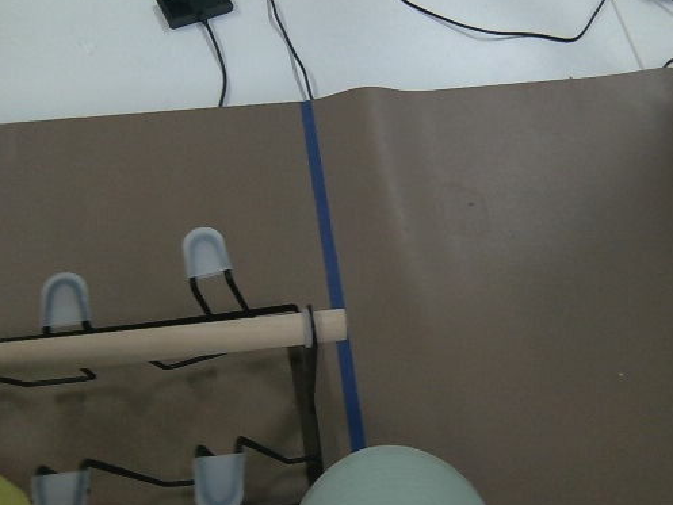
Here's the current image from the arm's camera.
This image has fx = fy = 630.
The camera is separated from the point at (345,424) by 430 mm.
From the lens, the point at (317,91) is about 673 mm away.
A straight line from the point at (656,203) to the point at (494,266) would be 156 mm long.
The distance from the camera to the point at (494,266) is 485 mm.
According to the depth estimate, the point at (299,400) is 434 mm from the camera.
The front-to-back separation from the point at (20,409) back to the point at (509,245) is 72 mm.
